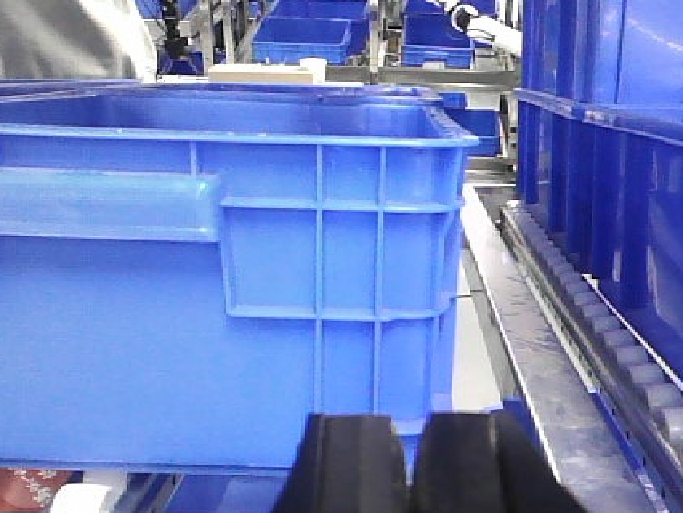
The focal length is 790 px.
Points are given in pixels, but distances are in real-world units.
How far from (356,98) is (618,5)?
25.8 cm

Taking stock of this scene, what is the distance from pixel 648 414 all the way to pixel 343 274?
0.818 ft

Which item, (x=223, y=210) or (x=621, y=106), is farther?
(x=621, y=106)

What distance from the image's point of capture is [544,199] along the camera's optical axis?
996mm

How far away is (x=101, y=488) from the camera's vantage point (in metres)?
0.385

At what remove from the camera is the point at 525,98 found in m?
0.992

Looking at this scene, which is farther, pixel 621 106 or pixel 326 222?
pixel 621 106

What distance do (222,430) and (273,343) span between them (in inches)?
1.97

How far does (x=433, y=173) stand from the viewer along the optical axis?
33.5 centimetres

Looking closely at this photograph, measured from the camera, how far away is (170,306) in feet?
1.167

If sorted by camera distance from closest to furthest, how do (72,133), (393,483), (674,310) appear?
1. (393,483)
2. (72,133)
3. (674,310)

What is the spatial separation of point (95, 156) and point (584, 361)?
435 mm

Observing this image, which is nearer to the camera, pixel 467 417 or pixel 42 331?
pixel 467 417

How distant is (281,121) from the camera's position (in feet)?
2.404

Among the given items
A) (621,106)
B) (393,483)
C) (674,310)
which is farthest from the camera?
(621,106)

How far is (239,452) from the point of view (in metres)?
0.375

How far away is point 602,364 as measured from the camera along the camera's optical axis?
1.904 ft

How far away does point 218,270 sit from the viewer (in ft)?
1.143

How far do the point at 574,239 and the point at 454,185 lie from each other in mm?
486

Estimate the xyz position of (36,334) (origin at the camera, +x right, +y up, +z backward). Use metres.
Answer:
(-0.135, -0.035, -0.365)

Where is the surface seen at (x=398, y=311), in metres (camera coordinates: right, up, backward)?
(0.025, -0.025, -0.351)

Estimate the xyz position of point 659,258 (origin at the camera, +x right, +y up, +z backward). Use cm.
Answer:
(21.9, -0.2, -53.2)

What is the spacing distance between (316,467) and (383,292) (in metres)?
0.253
